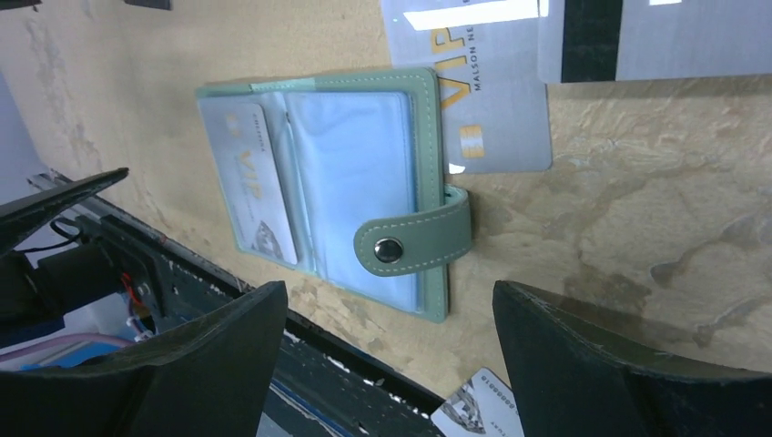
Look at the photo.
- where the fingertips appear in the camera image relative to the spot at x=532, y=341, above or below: above
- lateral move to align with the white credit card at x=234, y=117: left 7.7 cm
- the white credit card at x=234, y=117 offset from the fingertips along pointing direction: 9.1 cm
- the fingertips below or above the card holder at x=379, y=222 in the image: below
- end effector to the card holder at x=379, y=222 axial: 0.7 cm
